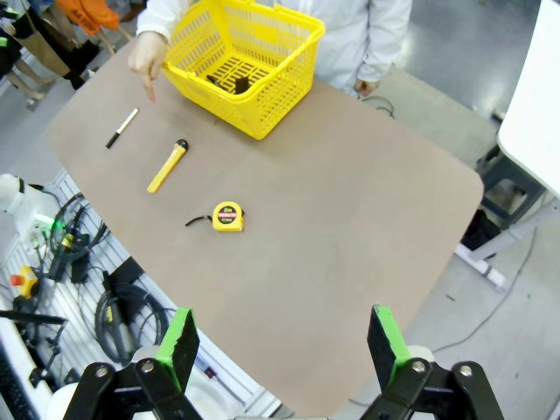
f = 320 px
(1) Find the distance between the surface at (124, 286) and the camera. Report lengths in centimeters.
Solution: 75.1
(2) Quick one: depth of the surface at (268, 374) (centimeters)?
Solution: 52.0
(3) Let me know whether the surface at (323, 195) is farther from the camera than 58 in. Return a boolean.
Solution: False
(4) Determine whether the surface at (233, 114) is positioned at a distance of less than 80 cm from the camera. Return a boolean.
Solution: True
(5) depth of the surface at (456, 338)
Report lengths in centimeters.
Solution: 127.1
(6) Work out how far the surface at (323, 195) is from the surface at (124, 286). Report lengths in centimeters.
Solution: 55.6
